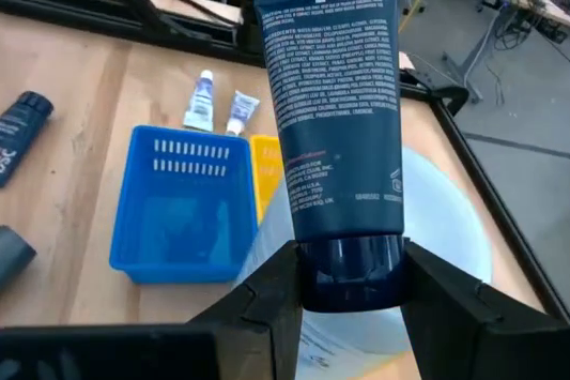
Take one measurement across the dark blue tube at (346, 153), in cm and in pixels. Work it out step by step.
Physical span ≈ 3.1 cm
Endpoints: (284, 156), (400, 152)
Span in the image = √((400 − 284)² + (156 − 152)²) = 116 px
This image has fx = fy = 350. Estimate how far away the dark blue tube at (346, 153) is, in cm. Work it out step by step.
Distance = focal length × physical span / span in the image = 350 × 3.1 / 116 = 9.4 cm
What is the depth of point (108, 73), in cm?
43.6
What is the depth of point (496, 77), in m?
3.416
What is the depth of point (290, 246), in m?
0.099
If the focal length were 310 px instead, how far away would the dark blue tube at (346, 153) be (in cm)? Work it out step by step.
Distance = focal length × physical span / span in the image = 310 × 3.1 / 116 = 8.3 cm
